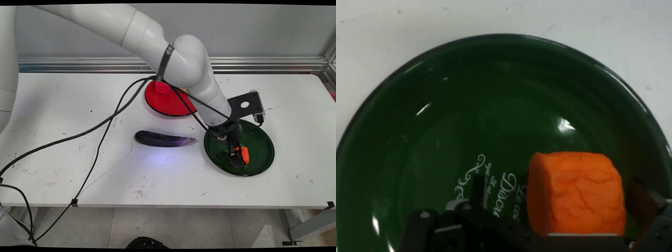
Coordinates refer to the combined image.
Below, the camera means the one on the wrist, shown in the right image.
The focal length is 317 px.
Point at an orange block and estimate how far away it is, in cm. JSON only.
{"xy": [577, 191], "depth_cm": 17.6}
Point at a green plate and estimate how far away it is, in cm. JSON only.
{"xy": [440, 115], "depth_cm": 24.2}
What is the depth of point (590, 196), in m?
0.176
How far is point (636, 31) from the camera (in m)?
0.269
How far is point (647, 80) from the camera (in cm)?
25.6
